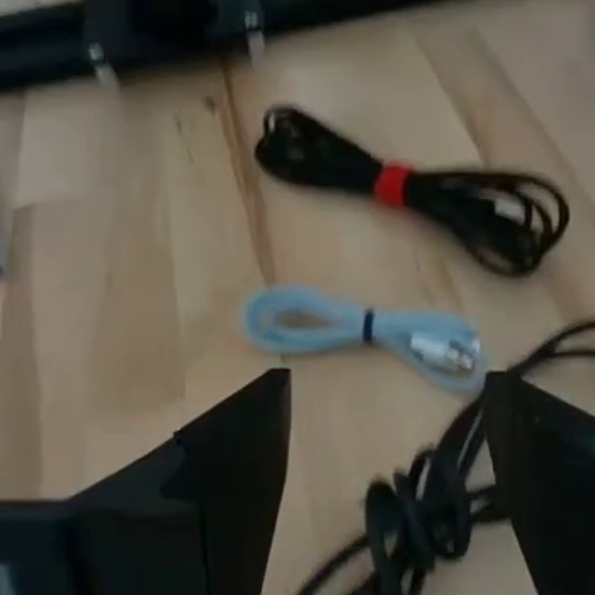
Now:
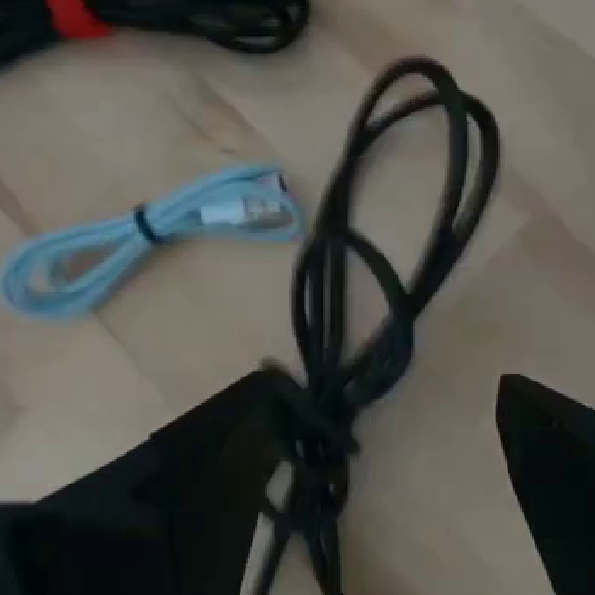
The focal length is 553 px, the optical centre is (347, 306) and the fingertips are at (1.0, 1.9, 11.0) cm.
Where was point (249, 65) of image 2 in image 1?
[481, 273]
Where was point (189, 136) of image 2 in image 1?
[416, 294]
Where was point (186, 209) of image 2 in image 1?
[402, 330]
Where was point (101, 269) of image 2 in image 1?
[313, 332]
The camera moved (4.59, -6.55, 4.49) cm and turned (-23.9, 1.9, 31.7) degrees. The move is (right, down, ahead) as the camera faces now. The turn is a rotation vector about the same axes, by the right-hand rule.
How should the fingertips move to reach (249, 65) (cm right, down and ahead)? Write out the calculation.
Match in image 1: (481, 273)
Lens distortion: small
Corrected for the turn = (481, 273) rotated by (23.9, -1.9, -31.7) degrees = (369, -40)
Parallax in x = 369 - 249 = 120 px
Pixels from centre = 369 - 347 = 22 px
Depth = (focal length · move right - pixels from centre · move ahead) / parallax = (553 · 4.59 - 22 · 4.49) / 120 = (2538.27 - 98.78) / 120 = 2439.49 / 120 = 20.3 cm
Right of the camera = (x - centre x) · depth / focal length = (249 - 347) · 20.3 / 553 = -3.6 cm
Down from the camera = (y - centre y) · depth / focal length = (65 - 306) · 20.3 / 553 = -8.8 cm
Offset = (right, down, depth) - fingertips = (-3.6, -8.8, 20.3) - (1.0, 1.9, 11.0) = (-4.6, -10.7, 9.3) cm
Between the fingers? no
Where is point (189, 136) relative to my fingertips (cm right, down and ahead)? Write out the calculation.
Match in image 1: (416, 294)
Lens distortion: small
Corrected for the turn = (416, 294) rotated by (23.9, -1.9, -31.7) degrees = (319, 24)
Parallax in x = 319 - 189 = 130 px
Pixels from centre = 319 - 347 = -28 px
Depth = (focal length · move right - pixels from centre · move ahead) / parallax = (553 · 4.59 - (-28) · 4.49) / 130 = (2538.27 - (-125.72)) / 130 = 2663.99 / 130 = 20.5 cm
Right of the camera = (x - centre x) · depth / focal length = (189 - 347) · 20.5 / 553 = -5.9 cm
Down from the camera = (y - centre y) · depth / focal length = (136 - 306) · 20.5 / 553 = -6.3 cm
Offset = (right, down, depth) - fingertips = (-5.9, -6.3, 20.5) - (1.0, 1.9, 11.0) = (-6.9, -8.2, 9.5) cm
Between the fingers? no
